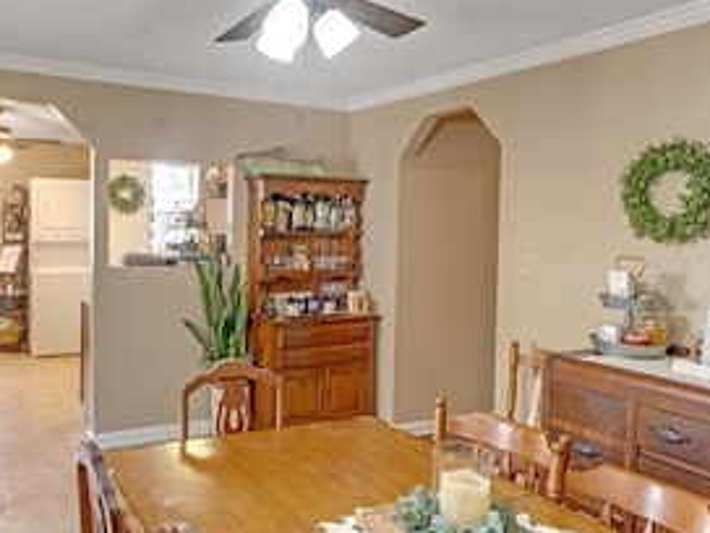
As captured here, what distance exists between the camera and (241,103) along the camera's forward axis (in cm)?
461

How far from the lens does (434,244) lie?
4954 mm

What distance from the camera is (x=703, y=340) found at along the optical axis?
9.77 feet

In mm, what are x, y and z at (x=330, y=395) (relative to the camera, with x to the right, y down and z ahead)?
(-201, 874, 4723)

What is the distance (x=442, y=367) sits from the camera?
5.09 meters

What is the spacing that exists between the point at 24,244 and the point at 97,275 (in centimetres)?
369

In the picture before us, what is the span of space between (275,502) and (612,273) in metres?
2.09

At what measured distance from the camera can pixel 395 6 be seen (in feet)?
9.71

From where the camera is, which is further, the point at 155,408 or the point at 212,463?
the point at 155,408

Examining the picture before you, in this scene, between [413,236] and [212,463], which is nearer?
[212,463]

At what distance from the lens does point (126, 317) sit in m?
4.26

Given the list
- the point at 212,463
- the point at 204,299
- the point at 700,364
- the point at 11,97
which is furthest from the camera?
the point at 204,299

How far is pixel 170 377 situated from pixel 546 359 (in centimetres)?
247

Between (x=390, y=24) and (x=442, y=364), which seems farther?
(x=442, y=364)

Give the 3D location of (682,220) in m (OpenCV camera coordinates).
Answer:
(1.36, -0.20, 3.10)

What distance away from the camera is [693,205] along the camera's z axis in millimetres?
3063

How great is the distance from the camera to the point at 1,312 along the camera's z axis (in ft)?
22.9

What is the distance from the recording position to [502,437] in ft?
6.93

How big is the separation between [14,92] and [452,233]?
3.07 meters

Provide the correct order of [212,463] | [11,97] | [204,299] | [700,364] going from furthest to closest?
[204,299] > [11,97] > [700,364] > [212,463]

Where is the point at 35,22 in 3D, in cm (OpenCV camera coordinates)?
(-153, -117, 304)

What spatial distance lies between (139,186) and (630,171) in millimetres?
4076

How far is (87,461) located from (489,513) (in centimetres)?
83
